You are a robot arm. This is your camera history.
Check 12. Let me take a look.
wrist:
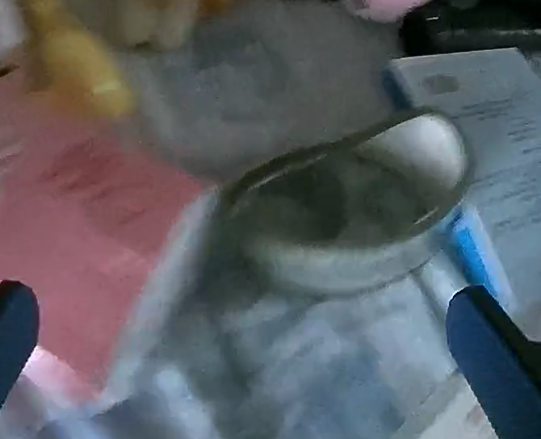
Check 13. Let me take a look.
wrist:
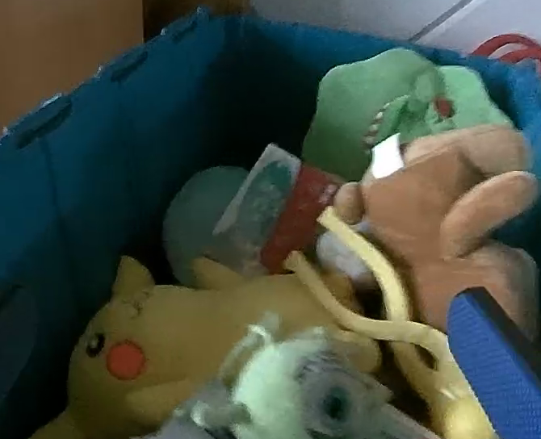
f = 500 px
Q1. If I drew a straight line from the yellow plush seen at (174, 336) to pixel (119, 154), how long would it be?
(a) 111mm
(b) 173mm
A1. b

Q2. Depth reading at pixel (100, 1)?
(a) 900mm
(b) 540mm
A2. b

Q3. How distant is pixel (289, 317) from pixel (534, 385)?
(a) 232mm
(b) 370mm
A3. a

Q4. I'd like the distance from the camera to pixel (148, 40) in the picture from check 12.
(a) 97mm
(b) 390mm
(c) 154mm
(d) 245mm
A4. d

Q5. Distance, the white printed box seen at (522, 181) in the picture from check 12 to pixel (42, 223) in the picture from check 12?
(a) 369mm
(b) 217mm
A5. b

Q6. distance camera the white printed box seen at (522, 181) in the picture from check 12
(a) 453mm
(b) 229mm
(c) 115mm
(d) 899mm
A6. b

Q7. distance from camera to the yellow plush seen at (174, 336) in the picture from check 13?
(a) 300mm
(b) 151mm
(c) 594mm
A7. a

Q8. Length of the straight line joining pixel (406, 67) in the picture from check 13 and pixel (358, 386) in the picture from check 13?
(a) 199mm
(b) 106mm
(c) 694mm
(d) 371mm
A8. d

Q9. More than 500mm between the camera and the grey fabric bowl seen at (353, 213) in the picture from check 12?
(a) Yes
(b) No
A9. b

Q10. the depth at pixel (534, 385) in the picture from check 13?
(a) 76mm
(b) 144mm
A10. a

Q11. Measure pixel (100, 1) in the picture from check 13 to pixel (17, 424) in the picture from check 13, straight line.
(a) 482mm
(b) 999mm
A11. a

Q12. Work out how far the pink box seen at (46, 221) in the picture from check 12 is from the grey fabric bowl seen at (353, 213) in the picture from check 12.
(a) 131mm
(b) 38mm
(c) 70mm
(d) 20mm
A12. a

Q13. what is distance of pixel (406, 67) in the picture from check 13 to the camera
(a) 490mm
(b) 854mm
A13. a

